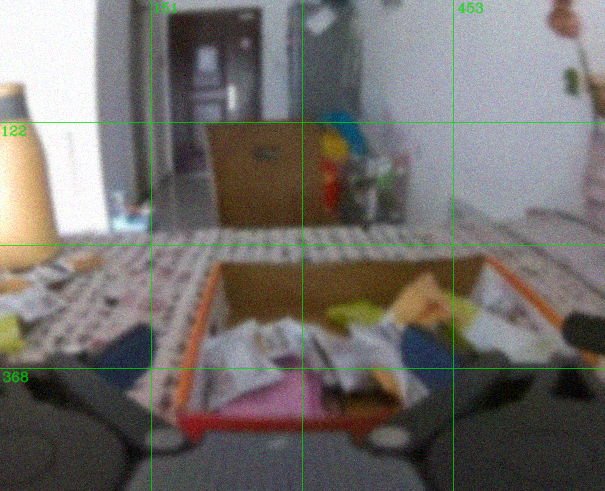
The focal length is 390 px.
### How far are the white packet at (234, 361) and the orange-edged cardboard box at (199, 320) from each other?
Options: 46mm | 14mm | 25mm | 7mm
46mm

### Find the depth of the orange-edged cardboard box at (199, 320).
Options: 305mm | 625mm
305mm

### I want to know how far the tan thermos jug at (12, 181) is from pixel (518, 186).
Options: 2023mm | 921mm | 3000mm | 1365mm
1365mm

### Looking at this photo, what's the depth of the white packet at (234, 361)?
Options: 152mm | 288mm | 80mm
288mm

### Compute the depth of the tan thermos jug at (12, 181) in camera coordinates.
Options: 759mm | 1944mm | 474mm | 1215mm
474mm

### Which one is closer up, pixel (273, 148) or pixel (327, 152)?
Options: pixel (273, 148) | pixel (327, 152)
pixel (273, 148)

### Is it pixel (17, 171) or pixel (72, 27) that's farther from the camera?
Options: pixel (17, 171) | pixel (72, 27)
pixel (72, 27)

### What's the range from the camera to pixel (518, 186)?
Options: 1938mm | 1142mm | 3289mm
1142mm

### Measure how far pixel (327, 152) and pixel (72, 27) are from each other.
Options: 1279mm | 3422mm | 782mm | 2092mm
2092mm

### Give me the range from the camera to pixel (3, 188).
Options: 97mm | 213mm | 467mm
467mm

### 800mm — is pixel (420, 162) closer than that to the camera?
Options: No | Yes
No

